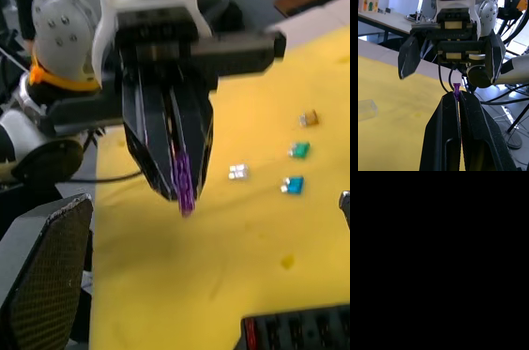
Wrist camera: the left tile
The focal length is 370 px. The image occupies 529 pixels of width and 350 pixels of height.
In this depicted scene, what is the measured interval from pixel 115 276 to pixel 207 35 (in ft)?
0.854

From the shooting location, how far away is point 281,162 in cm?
36.6

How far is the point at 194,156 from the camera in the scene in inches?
4.80

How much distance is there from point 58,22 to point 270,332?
25.1 cm

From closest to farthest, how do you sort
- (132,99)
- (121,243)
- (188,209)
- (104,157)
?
(188,209), (132,99), (121,243), (104,157)

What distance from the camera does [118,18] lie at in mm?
169

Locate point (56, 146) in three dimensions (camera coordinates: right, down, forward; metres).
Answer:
(-0.111, -0.026, 0.344)

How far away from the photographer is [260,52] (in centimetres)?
16.8

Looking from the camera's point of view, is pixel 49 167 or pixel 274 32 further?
pixel 49 167

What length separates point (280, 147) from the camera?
1.251ft

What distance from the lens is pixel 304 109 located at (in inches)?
16.00

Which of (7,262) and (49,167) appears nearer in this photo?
(7,262)

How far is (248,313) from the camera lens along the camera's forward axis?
0.907 feet

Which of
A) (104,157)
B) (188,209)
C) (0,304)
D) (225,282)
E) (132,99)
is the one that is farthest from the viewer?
(104,157)

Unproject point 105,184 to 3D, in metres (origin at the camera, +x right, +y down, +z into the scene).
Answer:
(-0.088, 0.012, 0.464)

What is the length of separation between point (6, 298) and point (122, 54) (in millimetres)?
127

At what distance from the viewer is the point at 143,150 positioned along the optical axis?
0.131m

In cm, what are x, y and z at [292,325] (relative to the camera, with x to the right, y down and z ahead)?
(7.7, 9.8, 23.5)

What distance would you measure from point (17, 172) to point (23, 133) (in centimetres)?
3.7

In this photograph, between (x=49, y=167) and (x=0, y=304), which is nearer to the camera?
(x=0, y=304)

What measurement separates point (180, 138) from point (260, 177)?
9.85 inches

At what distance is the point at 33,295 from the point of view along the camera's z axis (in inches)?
2.59

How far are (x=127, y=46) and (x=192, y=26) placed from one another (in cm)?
3.1
